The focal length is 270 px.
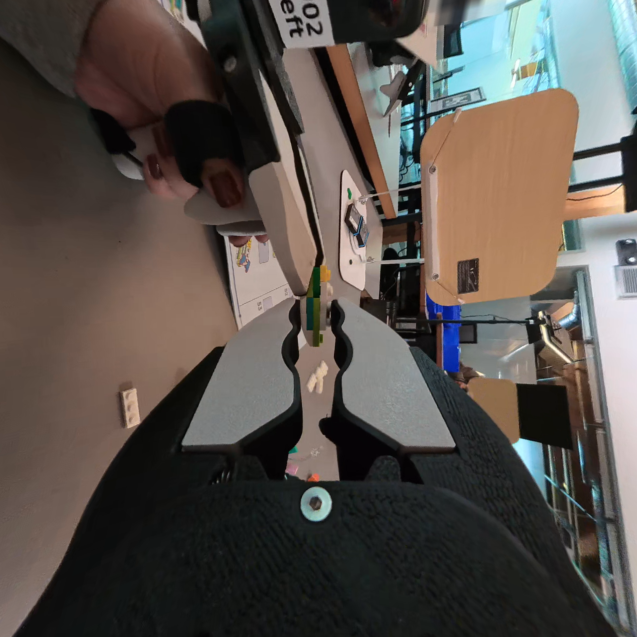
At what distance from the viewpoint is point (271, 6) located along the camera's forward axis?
140 mm

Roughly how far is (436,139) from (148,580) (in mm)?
580

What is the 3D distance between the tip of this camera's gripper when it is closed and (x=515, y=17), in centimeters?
623.3

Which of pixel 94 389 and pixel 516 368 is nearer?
pixel 94 389

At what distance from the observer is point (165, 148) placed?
5.35 inches

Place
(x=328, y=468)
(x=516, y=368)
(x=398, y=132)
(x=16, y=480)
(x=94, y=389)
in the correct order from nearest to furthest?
(x=16, y=480)
(x=94, y=389)
(x=328, y=468)
(x=398, y=132)
(x=516, y=368)

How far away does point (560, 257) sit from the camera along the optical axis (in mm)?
3376

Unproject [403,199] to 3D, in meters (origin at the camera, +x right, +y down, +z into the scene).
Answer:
(0.771, -1.073, 2.412)

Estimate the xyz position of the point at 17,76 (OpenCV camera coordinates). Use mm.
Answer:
(-148, -119, 132)

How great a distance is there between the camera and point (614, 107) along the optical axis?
3.099 meters

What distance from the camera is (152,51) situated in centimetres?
11.3

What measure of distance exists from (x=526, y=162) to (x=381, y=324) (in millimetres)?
543

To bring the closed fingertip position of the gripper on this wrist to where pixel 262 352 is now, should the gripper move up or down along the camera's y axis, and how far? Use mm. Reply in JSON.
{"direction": "down", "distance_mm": 20}

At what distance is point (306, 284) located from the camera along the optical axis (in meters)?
0.127

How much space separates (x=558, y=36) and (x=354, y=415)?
609.1cm

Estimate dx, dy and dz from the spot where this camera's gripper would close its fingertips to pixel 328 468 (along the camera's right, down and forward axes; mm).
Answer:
(18, 270, 321)

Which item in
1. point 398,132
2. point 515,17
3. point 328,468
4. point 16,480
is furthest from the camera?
point 515,17

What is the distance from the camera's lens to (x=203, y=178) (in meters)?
0.118

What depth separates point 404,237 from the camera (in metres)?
2.955

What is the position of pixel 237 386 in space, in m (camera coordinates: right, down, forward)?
(-0.024, 0.020, 0.079)

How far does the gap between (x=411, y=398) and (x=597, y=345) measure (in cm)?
433.0

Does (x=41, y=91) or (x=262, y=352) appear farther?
(x=41, y=91)

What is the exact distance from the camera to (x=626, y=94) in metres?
2.925

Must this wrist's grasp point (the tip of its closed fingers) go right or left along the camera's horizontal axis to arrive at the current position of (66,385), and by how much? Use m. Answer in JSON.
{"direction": "left", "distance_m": 0.139}

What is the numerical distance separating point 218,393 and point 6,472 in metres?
0.140

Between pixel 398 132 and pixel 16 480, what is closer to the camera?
pixel 16 480

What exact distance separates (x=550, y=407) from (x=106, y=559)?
70.25 inches
